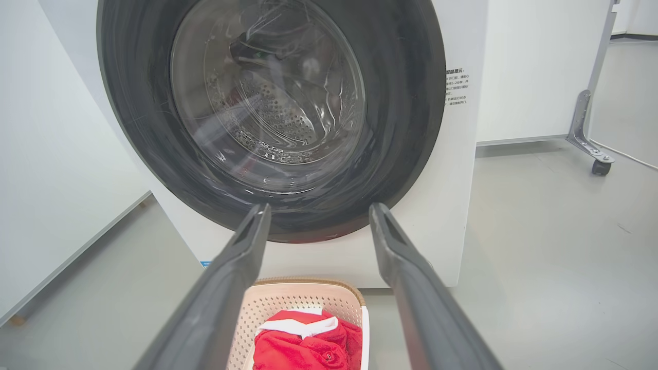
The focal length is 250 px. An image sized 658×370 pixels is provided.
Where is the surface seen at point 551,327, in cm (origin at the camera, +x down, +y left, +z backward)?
(23.0, -42.1, -46.2)

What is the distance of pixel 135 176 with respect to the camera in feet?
4.055

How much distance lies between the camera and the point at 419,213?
0.453 meters

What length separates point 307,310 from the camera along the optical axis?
0.506 meters

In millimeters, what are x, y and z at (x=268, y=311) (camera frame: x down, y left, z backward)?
(221, 128, -526)

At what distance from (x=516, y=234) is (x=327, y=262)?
1.715ft

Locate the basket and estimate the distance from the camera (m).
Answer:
(303,299), 0.505 m

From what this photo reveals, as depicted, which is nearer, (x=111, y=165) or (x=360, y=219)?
(x=360, y=219)

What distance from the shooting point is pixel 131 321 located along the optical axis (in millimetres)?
721

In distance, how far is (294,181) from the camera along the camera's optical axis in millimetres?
444

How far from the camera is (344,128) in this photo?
0.401m

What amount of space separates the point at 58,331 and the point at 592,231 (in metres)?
1.559

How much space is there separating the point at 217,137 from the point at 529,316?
0.686m

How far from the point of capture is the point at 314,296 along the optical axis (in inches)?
19.45

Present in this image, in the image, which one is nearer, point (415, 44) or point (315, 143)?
point (415, 44)

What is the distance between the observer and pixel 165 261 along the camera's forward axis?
93.2 centimetres

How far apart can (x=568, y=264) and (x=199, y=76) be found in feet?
2.757

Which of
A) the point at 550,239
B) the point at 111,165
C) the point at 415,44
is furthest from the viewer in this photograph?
the point at 111,165
